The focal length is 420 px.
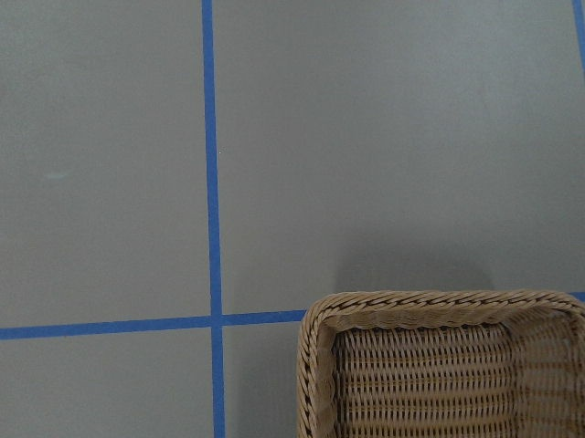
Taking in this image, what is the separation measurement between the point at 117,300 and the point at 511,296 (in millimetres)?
355

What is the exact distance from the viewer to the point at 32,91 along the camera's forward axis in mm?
414

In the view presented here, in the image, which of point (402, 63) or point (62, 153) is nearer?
point (62, 153)

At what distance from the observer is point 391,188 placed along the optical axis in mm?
448

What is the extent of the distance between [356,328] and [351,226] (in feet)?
0.333

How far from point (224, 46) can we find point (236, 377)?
0.335 m

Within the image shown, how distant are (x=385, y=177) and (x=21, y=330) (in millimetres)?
379

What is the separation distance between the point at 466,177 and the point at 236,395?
1.072ft

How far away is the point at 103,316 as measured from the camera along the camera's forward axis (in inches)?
15.49

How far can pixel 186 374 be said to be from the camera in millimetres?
395

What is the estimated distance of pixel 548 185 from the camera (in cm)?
47.1

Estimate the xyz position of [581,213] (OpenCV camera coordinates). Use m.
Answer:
(0.323, -0.009, 0.472)

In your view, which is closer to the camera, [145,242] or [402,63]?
[145,242]

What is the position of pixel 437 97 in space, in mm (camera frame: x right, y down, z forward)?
(160, -137, 469)

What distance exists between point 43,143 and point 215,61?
0.187 metres

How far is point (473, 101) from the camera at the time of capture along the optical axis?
47.4cm

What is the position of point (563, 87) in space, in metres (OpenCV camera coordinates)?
(0.315, -0.156, 0.492)

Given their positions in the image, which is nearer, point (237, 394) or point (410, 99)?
point (237, 394)

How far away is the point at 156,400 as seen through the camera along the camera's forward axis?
389 mm

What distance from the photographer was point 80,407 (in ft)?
1.246

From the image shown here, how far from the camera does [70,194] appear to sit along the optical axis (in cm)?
40.5
